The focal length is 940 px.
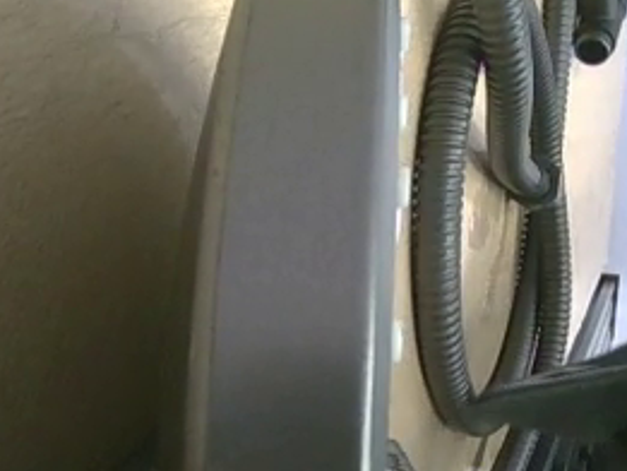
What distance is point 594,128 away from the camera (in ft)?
2.241

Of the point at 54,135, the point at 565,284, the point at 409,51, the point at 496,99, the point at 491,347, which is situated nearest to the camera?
the point at 54,135

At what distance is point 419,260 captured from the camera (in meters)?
0.274

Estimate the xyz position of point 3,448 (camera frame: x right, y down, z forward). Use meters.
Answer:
(-0.038, 0.026, 0.115)

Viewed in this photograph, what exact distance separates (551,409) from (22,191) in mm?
242

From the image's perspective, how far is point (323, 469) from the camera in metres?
0.071

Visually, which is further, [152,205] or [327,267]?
[152,205]

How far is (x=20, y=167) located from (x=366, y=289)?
5.7cm

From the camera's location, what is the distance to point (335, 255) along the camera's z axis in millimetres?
77

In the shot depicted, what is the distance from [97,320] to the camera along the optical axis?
131 millimetres

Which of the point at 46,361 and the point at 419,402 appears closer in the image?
the point at 46,361

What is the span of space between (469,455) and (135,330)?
0.267 meters

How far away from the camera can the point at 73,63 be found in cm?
12.2

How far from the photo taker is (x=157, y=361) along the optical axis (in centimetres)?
14.7

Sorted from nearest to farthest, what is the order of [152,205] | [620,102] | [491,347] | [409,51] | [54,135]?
[54,135]
[152,205]
[409,51]
[491,347]
[620,102]

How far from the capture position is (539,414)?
317 millimetres

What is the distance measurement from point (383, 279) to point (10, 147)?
0.182 feet

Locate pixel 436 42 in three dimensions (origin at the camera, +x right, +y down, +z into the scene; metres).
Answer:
(0.035, -0.055, 0.273)

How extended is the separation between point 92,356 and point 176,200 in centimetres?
3.0

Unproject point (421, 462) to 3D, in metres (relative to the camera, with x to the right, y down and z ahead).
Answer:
(0.036, 0.076, 0.308)

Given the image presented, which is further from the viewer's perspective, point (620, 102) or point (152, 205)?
point (620, 102)

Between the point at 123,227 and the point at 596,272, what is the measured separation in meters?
0.761

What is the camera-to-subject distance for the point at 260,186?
0.258 ft
